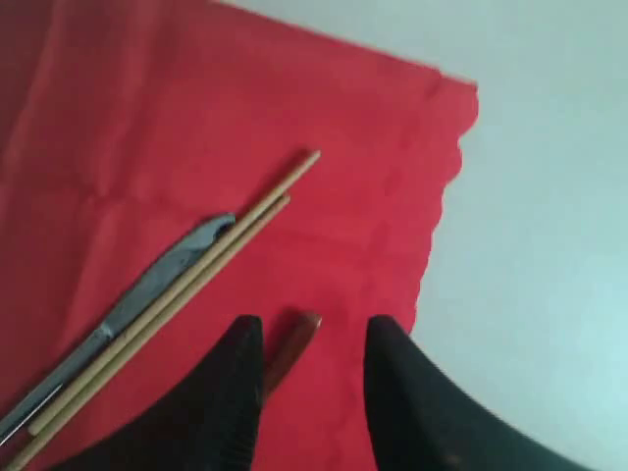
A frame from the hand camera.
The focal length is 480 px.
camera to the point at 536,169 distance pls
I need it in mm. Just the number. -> 329
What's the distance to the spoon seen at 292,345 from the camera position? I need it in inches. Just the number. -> 11.5
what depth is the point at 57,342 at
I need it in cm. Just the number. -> 27.6
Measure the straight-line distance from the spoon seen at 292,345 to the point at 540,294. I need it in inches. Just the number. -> 6.6
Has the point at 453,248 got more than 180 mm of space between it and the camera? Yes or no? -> yes
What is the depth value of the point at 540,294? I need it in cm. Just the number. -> 32.1
